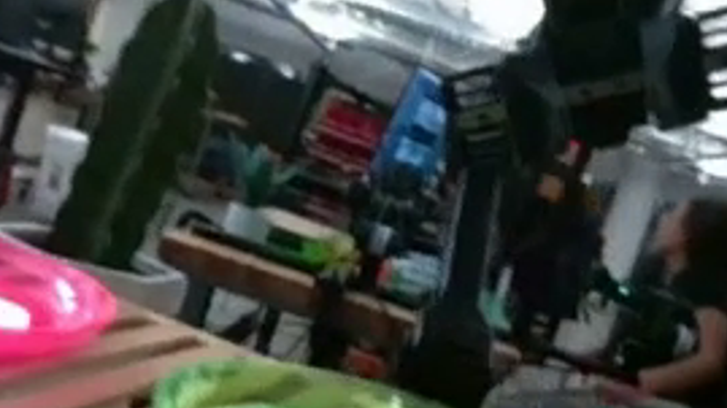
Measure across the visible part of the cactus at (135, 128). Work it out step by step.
True span ~ 6.8 cm
Edges: (101, 115), (192, 150)
Span in pixels = sqrt((192 - 101)**2 + (150 - 115)**2) = 97 px
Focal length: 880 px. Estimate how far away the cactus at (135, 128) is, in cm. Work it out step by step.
Depth = focal length * true span / span in pixels = 880 * 6.8 / 97 = 61.7 cm
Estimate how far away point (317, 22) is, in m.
5.166
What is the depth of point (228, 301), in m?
1.907
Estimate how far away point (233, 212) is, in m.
2.036
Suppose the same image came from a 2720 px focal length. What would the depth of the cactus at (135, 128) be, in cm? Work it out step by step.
Depth = focal length * true span / span in pixels = 2720 * 6.8 / 97 = 190.7 cm
